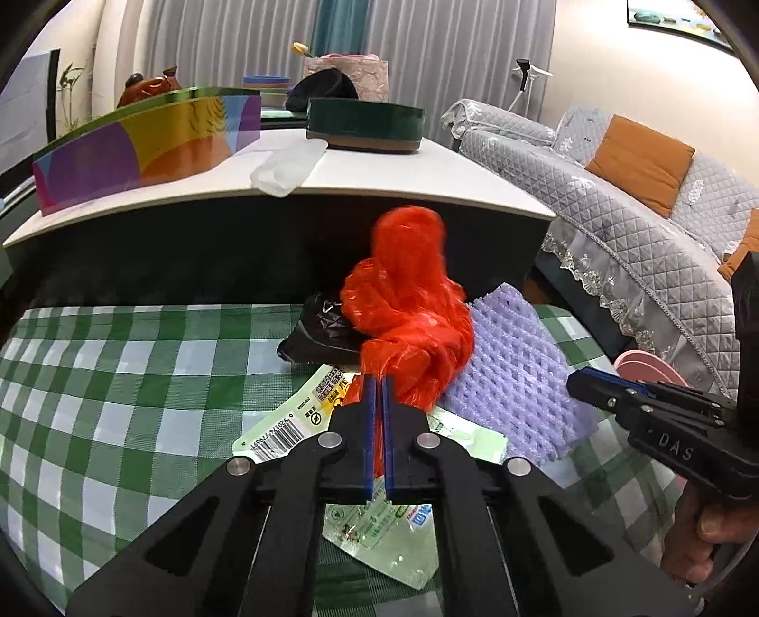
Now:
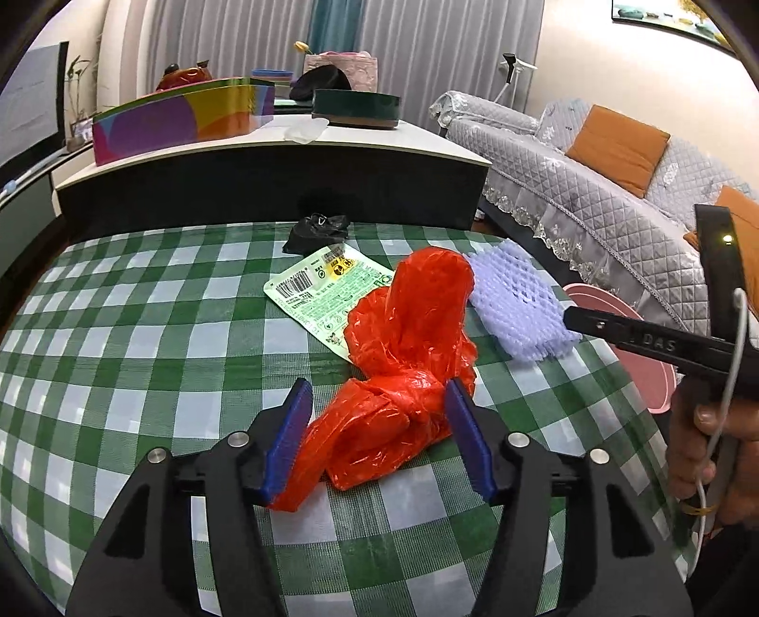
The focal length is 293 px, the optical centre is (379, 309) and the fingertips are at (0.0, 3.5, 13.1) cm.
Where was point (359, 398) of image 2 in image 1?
out of view
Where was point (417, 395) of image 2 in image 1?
out of view
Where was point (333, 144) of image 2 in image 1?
[327, 192]
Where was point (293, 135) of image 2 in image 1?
[262, 179]
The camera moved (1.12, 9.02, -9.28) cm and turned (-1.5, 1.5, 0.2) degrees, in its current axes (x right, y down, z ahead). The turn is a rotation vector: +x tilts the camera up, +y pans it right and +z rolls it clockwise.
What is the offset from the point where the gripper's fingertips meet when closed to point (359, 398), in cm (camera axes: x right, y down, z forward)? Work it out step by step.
In image 1: out of view, so can't triangulate
Depth by eye: about 11.7 cm
Right of the camera = (x - centre x) * depth / focal length = (359 - 379) * 11.7 / 293 = -0.8 cm
Down from the camera = (y - centre y) * depth / focal length = (398 - 309) * 11.7 / 293 = 3.6 cm
Offset = (right, down, depth) - fingertips = (-0.8, 3.6, 11.7) - (0.0, 3.5, 13.1) = (-0.8, 0.1, -1.4) cm
Would closing now pinch that exact spot? yes
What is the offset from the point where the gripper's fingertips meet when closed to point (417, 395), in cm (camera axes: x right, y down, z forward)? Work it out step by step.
In image 1: out of view, so can't triangulate
Depth by eye: about 12.2 cm
Right of the camera = (x - centre x) * depth / focal length = (417 - 379) * 12.2 / 293 = 1.6 cm
Down from the camera = (y - centre y) * depth / focal length = (395 - 309) * 12.2 / 293 = 3.6 cm
Offset = (right, down, depth) - fingertips = (1.6, 3.6, 12.2) - (0.0, 3.5, 13.1) = (1.6, 0.1, -0.9) cm
Would closing now pinch that exact spot? yes
